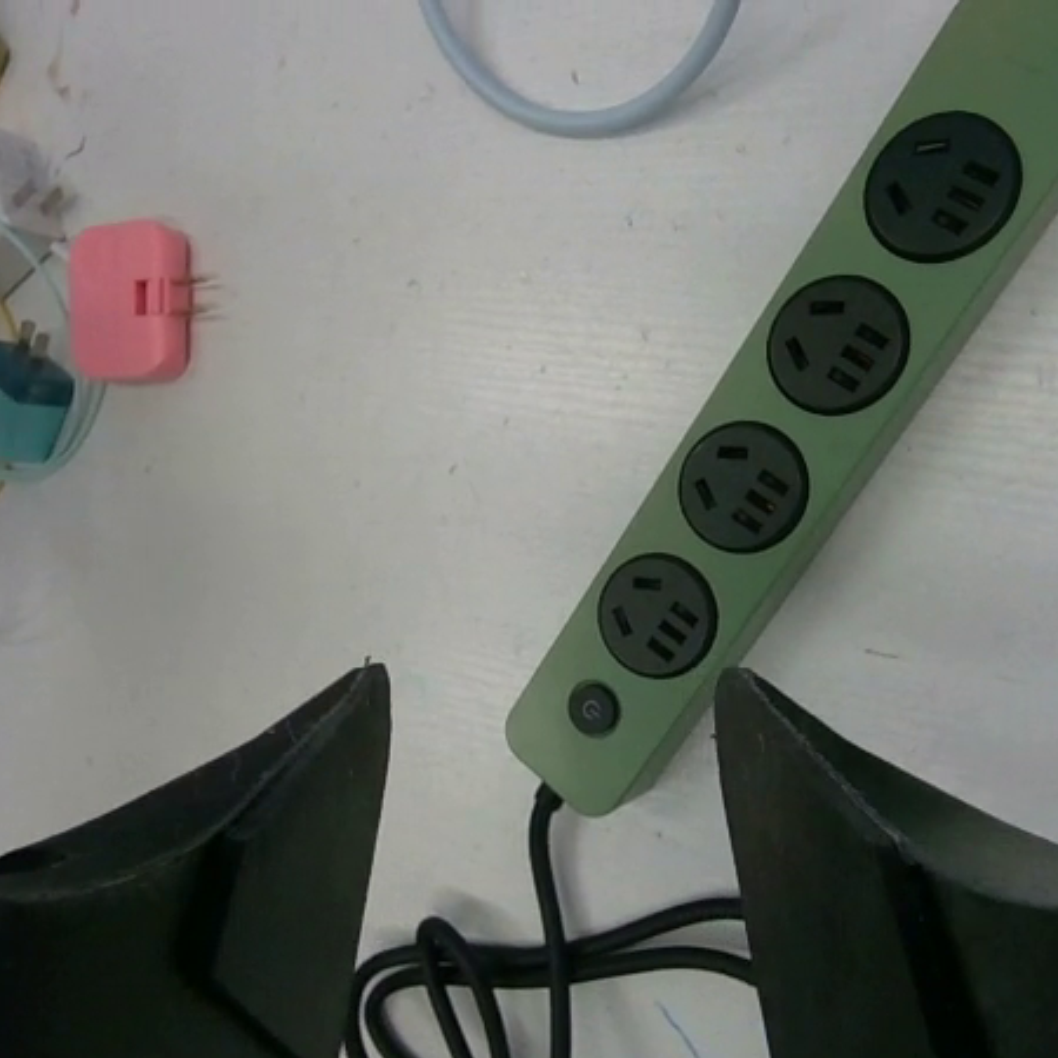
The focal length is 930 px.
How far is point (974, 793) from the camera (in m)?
0.258
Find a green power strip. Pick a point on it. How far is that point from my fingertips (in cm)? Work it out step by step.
Where the fingertips would meet: at (550, 690), depth ≈ 14.9 cm
Green power strip: at (1014, 104), depth ≈ 21.9 cm
Ahead = object depth - fingertip depth = 21.9 - 14.9 = 7.0 cm
Right of the fingertips ≈ 11.0 cm
Down from the fingertips ≈ -13.2 cm
Total distance = √(ahead² + right² + down²) = √(7.0² + 11.0² + (-13.2)²) = 18.6 cm
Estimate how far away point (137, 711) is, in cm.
41.9
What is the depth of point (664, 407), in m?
0.294
